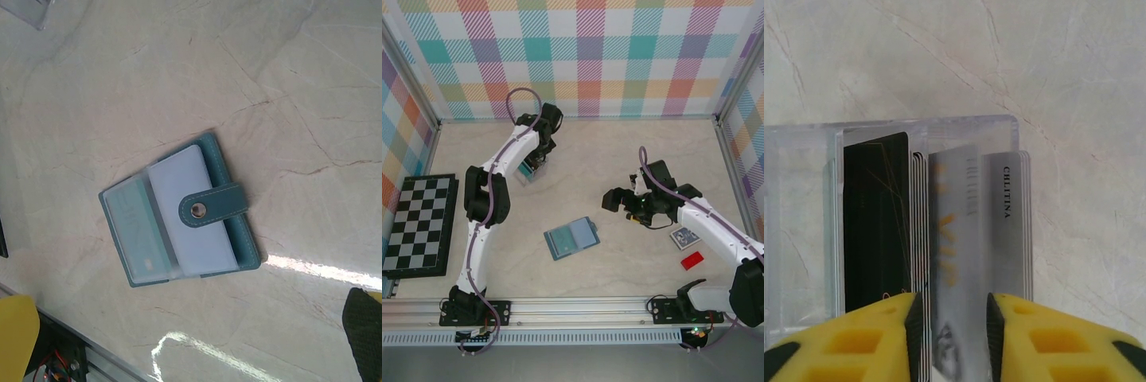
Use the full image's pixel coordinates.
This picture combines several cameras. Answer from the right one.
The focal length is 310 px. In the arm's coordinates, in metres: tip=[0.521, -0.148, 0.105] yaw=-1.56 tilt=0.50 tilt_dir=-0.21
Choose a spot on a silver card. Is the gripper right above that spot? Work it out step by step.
Silver card: pixel (957, 239)
Going straight down, the gripper lands at: (947, 290)
Offset right in the picture ≈ 0.003 m
Offset up in the picture ≈ 0.019 m
Picture right, in the arm's axes = (cos(yaw), sin(yaw)) = (cos(-1.56), sin(-1.56)) = (0.011, -1.000)
Picture up, in the arm's axes = (-sin(yaw), cos(yaw)) = (1.000, 0.011)
Move = offset right × picture right + offset up × picture up = 0.003 × (0.011, -1.000) + 0.019 × (1.000, 0.011) = (0.019, -0.003) m
New position = tip + move = (0.521, -0.148) + (0.019, -0.003) = (0.540, -0.151) m
Distance to move = √(0.019² + (-0.003)²) = 0.019 m
Lined up (within 0.02 m)? 0.019 < 0.02, so yes
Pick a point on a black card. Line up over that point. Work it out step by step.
Black card: pixel (874, 223)
Going straight down, the gripper lands at: (947, 290)
Offset right in the picture ≈ -0.028 m
Offset up in the picture ≈ 0.024 m
Picture right, in the arm's axes = (cos(yaw), sin(yaw)) = (cos(-1.56), sin(-1.56)) = (0.011, -1.000)
Picture up, in the arm's axes = (-sin(yaw), cos(yaw)) = (1.000, 0.011)
Move = offset right × picture right + offset up × picture up = -0.028 × (0.011, -1.000) + 0.024 × (1.000, 0.011) = (0.024, 0.028) m
New position = tip + move = (0.521, -0.148) + (0.024, 0.028) = (0.545, -0.120) m
Distance to move = √(0.024² + 0.028²) = 0.037 m
Lined up already (within 0.02 m)? 0.037 ≥ 0.02, so no
